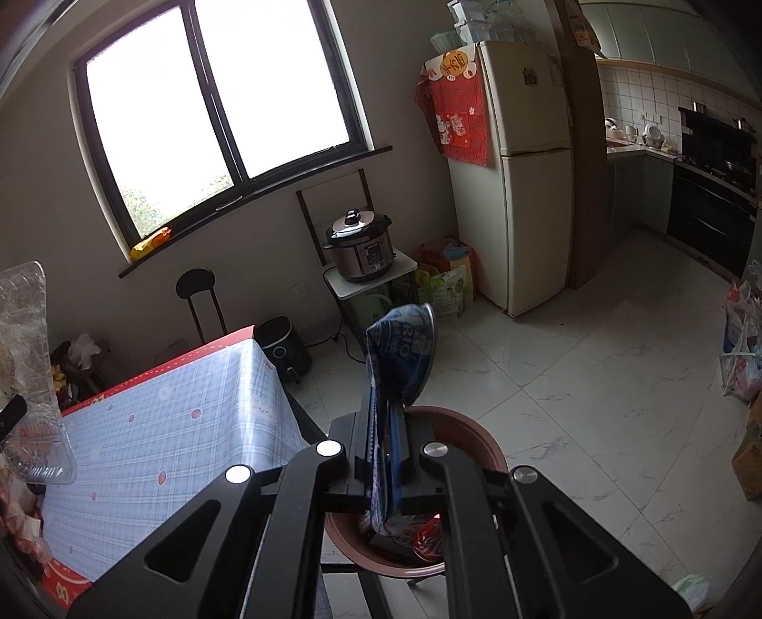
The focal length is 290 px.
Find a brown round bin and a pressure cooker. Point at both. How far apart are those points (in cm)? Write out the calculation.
Brown round bin: pixel (476, 438), depth ≈ 37.8 cm
Pressure cooker: pixel (362, 247), depth ≈ 118.2 cm
Offset in the image plane ≈ 50.2 cm
Depth offset = 118.2 − 37.8 = 80.4 cm
Straight-line distance = √(offset in the image plane² + depth offset²) = √(50.2² + 80.4²) = 94.8 cm
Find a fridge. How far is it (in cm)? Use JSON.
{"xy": [523, 181], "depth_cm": 104.5}
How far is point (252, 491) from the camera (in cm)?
6.3
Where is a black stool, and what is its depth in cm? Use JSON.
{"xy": [195, 283], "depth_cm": 114.8}
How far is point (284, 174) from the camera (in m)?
1.35
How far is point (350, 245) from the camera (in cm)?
118.1
